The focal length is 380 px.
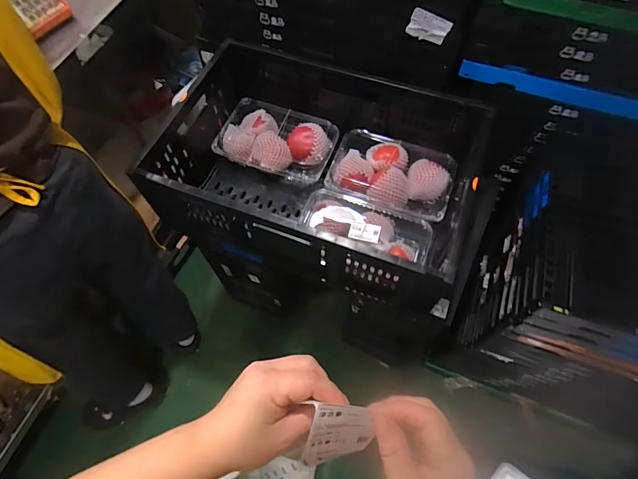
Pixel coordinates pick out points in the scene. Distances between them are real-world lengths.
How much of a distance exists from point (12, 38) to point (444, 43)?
2.338 feet

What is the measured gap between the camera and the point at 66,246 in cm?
66.3

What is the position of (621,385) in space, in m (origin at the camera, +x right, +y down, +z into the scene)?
(0.884, 0.427, 1.119)

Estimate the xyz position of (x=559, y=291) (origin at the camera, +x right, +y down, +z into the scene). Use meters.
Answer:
(0.386, 0.083, 0.614)

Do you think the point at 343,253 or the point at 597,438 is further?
the point at 597,438

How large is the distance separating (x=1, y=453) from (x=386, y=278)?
3.838ft

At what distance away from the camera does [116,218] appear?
29.91 inches

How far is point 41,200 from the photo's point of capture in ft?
1.958

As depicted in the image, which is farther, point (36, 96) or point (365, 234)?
point (365, 234)

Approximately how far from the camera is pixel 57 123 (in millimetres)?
618

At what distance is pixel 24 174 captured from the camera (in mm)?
580

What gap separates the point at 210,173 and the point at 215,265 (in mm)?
310

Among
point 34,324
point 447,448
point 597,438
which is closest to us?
point 447,448

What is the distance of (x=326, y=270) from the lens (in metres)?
0.767

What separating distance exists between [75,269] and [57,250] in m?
0.095

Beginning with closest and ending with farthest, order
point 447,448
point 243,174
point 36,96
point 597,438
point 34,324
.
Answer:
point 447,448, point 36,96, point 34,324, point 243,174, point 597,438

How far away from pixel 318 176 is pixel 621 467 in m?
1.216

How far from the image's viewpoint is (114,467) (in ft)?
0.994

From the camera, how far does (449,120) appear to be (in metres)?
0.821

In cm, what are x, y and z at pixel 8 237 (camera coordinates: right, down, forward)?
(-47.0, -0.3, 58.0)

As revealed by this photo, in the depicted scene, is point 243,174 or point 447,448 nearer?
point 447,448

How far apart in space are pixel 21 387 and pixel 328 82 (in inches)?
46.94

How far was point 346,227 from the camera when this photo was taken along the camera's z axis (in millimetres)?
779
